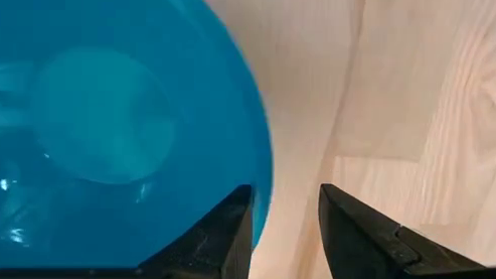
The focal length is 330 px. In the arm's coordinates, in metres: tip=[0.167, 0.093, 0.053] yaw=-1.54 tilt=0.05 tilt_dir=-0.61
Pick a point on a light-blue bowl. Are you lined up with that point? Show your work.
Light-blue bowl: at (103, 136)
Going straight down, the gripper lands at: (276, 144)
Error right in the picture ≈ -0.090 m
Error up in the picture ≈ 0.007 m
Picture right, in the arm's axes = (cos(yaw), sin(yaw)) = (cos(-1.54), sin(-1.54)) = (0.031, -1.000)
Picture up, in the arm's axes = (-sin(yaw), cos(yaw)) = (1.000, 0.031)
Move = error right × picture right + error up × picture up = -0.090 × (0.031, -1.000) + 0.007 × (1.000, 0.031) = (0.004, 0.090) m
New position = tip + move = (0.167, 0.093) + (0.004, 0.090) = (0.171, 0.183) m
Distance to move = √(0.004² + 0.090²) = 0.090 m
Lined up (within 0.02 m)? 0.090 ≥ 0.02, so no
